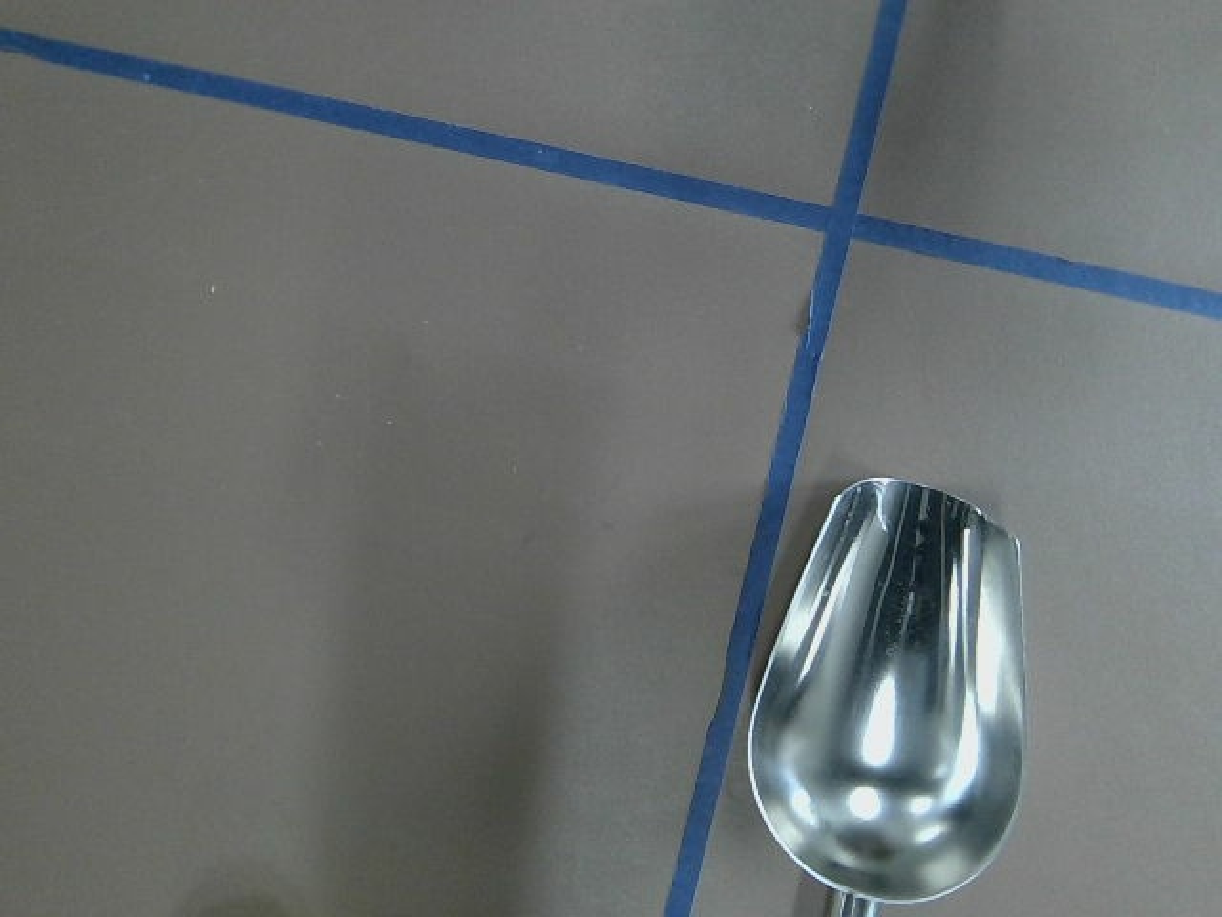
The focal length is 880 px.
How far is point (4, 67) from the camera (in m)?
0.361
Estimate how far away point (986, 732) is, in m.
0.329
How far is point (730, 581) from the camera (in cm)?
35.3
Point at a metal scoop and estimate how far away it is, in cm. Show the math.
Pixel: (888, 709)
Edges: (757, 695), (1024, 695)
Apparent size = 1024 − 757 = 267 px
Real size ≈ 10.0 cm
Depth = focal length × real size ÷ apparent size = 880 × 10.0 ÷ 267 = 33.0 cm
